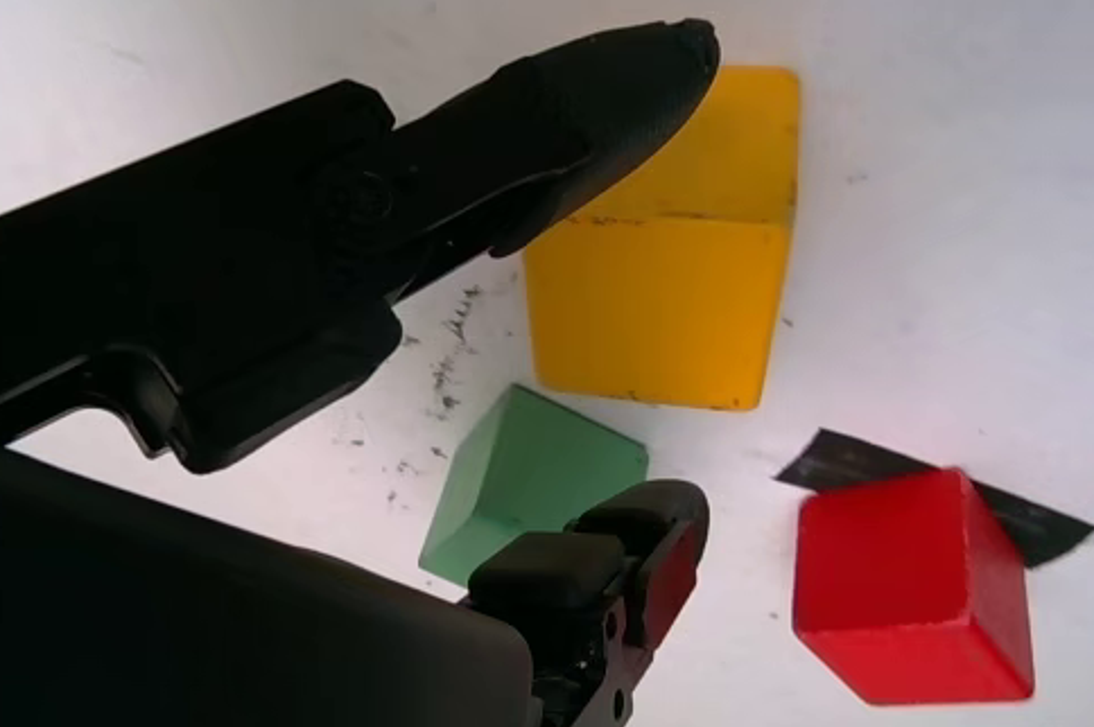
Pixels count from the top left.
Input: Advising a photographer using on-camera flash on two matching objects: which risks being overexposed, the green block located at column 534, row 466 or the yellow block located at column 654, row 290?
Output: the yellow block
Input: For an observer opposite the camera and looking at it, does the yellow block located at column 654, row 290 appear to the right of the red block located at column 912, row 606?
Output: yes
Input: Stitching this image onto the left end of a panorama, would the red block located at column 912, row 606 sit nearer the stitch line than the far edge?
Output: yes
Input: A caption banner slides in from one edge of the photo. From which edge, top or bottom, must it come to cover the red block located at column 912, row 606 before the yellow block located at column 654, row 290?
Output: bottom
